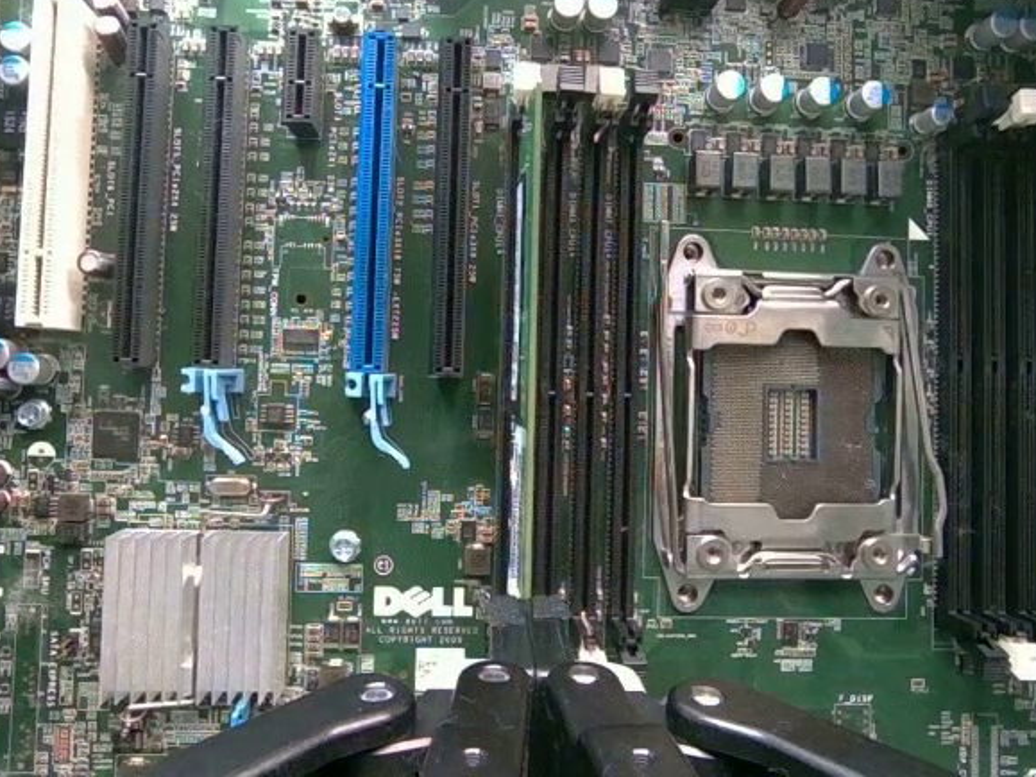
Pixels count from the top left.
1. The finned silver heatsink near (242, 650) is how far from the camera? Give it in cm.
18 cm
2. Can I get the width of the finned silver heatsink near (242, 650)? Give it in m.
0.02 m
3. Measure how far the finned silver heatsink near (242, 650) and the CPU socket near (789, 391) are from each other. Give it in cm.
16 cm
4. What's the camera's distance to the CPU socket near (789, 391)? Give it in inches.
8 in
